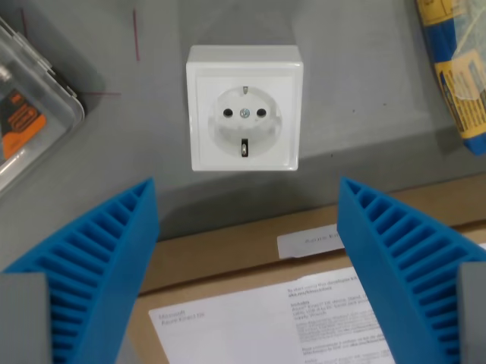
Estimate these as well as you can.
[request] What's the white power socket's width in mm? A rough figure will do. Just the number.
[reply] 59
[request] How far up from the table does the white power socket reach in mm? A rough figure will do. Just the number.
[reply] 50
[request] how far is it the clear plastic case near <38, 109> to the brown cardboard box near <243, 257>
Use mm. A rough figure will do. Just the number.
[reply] 150
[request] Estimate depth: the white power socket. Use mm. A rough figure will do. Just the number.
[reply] 254
